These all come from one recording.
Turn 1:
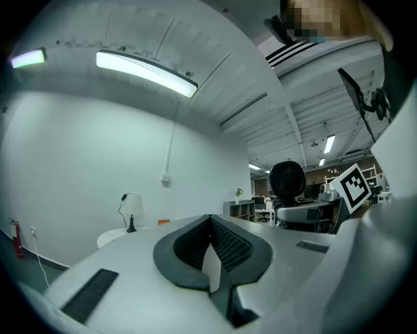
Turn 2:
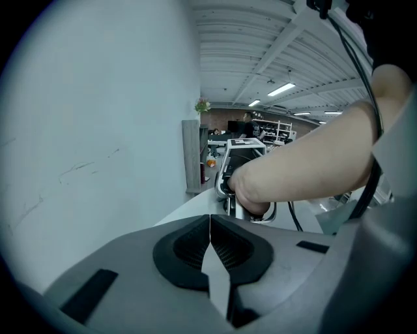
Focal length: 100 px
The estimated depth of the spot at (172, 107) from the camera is 53 cm.
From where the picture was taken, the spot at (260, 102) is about 440 cm away.
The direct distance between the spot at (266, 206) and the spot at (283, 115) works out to 666 cm.
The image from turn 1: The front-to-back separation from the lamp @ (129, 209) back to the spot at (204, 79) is 41 cm.
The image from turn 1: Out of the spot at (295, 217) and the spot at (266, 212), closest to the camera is the spot at (295, 217).
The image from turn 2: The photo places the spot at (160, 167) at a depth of 45 cm.
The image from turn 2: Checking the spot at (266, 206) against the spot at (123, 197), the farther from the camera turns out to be the spot at (123, 197).
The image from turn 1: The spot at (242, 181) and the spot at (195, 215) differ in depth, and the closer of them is the spot at (195, 215).
